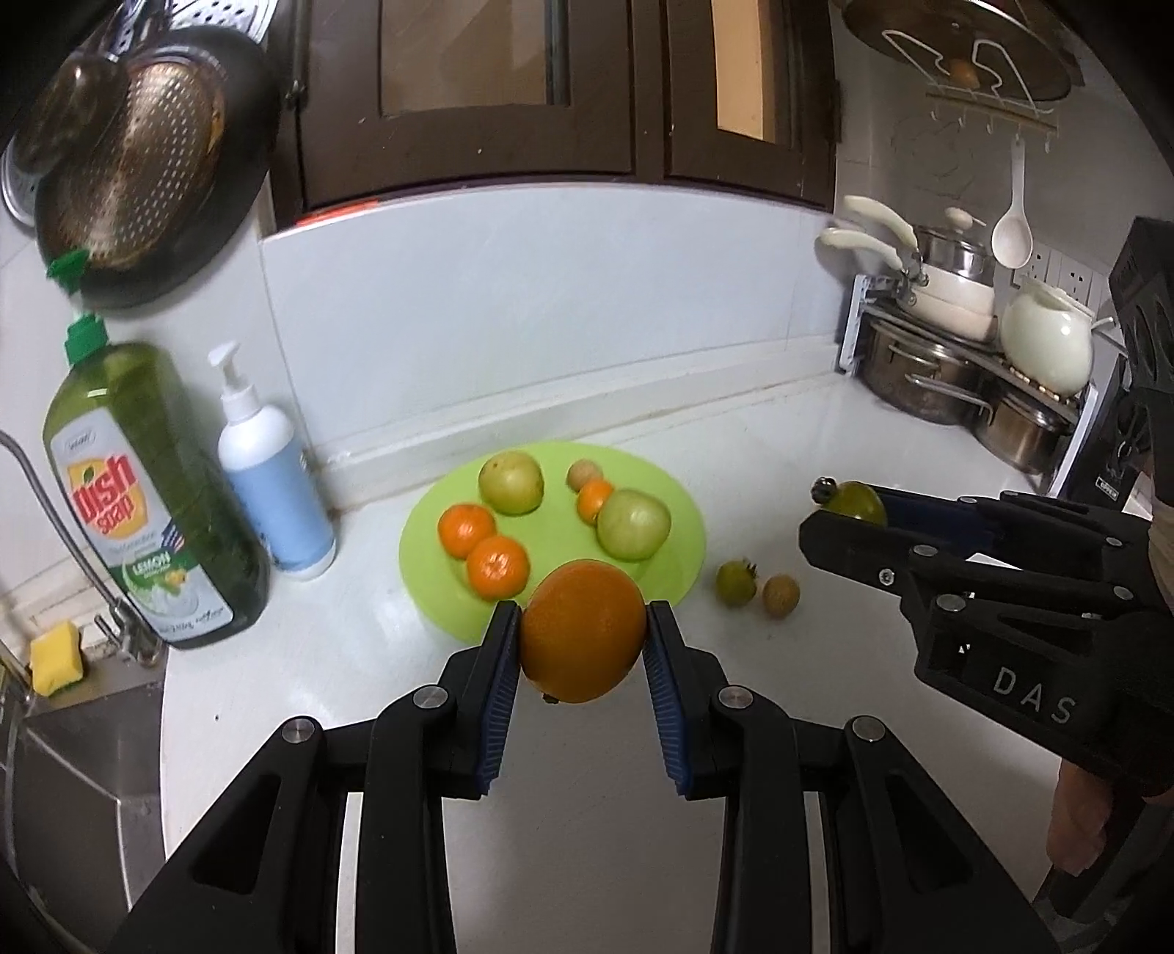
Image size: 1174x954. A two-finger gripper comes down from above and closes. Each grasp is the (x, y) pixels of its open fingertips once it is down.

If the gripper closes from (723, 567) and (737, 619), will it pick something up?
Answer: Yes

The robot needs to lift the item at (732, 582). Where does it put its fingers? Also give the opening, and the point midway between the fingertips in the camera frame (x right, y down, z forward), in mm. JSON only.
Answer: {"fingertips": [[704, 624], [738, 557]], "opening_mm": 68, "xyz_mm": [96, 60, 291]}

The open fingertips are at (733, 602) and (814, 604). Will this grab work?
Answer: No

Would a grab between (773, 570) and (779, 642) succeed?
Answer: Yes

